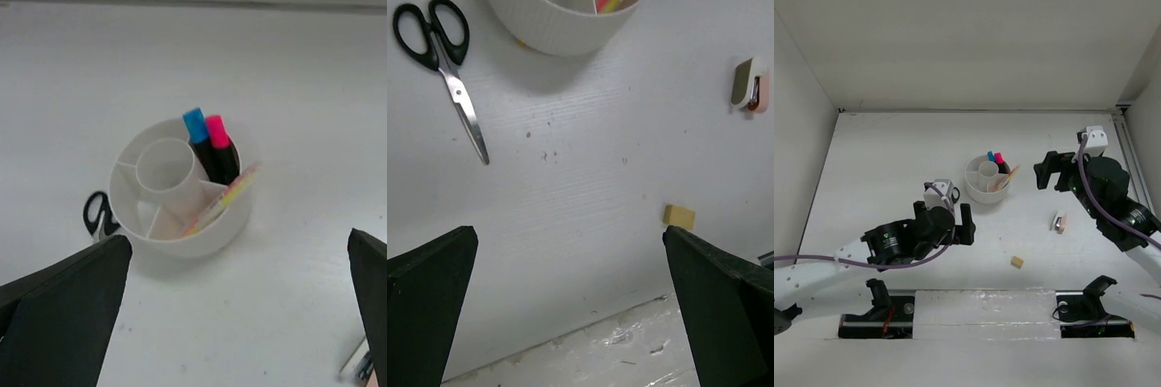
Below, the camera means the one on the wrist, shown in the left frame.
With respect to the gripper tips, the lateral displacement of the white organiser seen at 182,243 is 6 centimetres to the left.
Straight-line range from the fingertips to the blue-capped highlighter seen at 194,125: 28 centimetres.
The approach-axis offset between the TCP and the white organiser seen at 182,243 is 12 centimetres.
